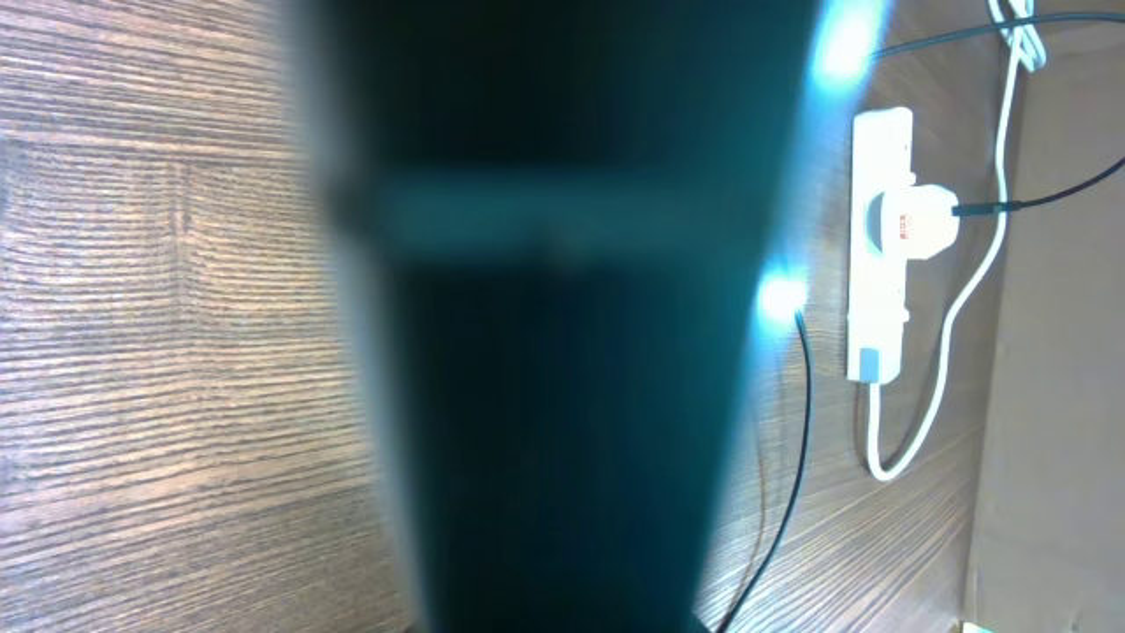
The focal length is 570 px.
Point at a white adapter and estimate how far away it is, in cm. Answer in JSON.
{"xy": [904, 220], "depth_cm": 38.6}
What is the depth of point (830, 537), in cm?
46.2
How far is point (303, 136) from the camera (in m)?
0.173
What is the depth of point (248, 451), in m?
0.172
